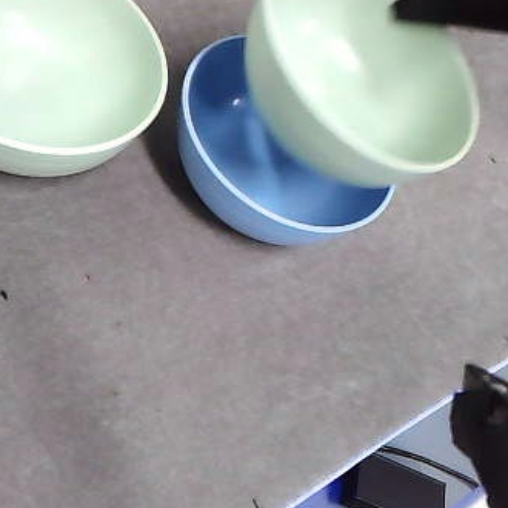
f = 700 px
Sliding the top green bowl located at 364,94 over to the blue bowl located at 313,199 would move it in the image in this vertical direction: down.
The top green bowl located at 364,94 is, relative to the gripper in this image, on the right.
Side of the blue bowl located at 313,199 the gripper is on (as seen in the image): left
